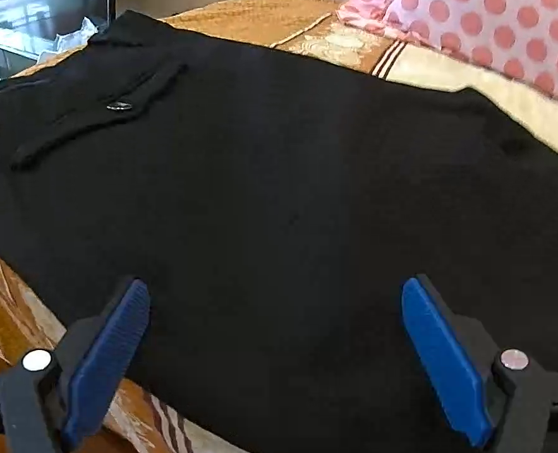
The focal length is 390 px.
Is the distance from the camera to pixel x=490, y=150 greater than the distance to pixel x=354, y=14? Yes or no? No
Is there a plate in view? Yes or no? No
Can the camera see the black pants right now? Yes or no? Yes
which of pixel x=416, y=186 and pixel x=299, y=202 does the camera see from farther away pixel x=416, y=186
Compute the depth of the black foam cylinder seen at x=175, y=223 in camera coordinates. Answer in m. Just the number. Not in the image
